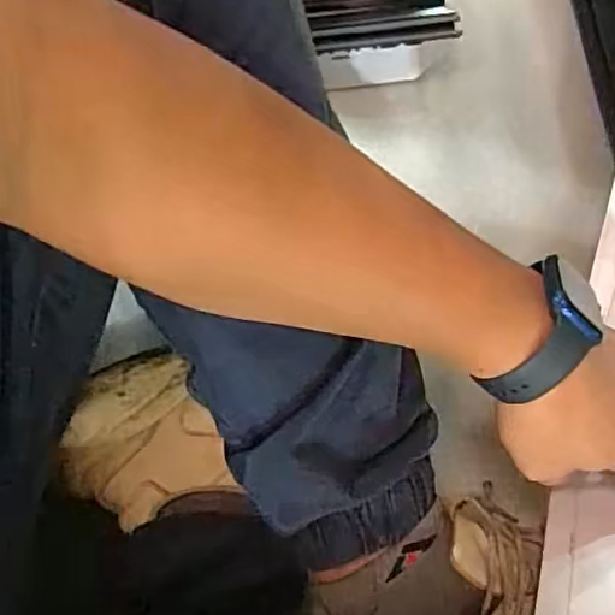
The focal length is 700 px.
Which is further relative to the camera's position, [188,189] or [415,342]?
[415,342]

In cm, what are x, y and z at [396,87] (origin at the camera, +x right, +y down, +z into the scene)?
(7.8, -18.0, 59.5)

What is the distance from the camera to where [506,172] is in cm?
55.7

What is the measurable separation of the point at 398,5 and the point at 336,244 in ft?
1.230

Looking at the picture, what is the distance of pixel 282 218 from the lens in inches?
10.95

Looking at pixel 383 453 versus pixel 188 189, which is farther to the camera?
pixel 383 453

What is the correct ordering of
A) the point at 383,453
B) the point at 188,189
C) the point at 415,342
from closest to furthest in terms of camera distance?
the point at 188,189
the point at 415,342
the point at 383,453

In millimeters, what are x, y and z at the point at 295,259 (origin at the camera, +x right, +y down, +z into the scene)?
(-3, -18, 287)

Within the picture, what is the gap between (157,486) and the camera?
45.1cm

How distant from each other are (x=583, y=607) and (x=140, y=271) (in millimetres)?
282

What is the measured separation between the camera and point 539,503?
0.474 metres

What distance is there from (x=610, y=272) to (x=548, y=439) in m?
0.188

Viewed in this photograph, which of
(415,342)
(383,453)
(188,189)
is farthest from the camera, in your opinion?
(383,453)

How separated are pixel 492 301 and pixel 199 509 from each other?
0.836ft

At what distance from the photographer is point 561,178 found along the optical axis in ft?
1.807

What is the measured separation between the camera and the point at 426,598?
0.379 m

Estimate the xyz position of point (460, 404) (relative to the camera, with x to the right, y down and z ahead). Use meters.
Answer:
(0.119, 0.076, 0.520)

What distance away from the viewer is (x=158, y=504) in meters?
0.458

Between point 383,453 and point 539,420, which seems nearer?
point 539,420

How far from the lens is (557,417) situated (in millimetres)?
318

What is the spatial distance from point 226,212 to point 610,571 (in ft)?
0.926

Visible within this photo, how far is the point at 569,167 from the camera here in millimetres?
554
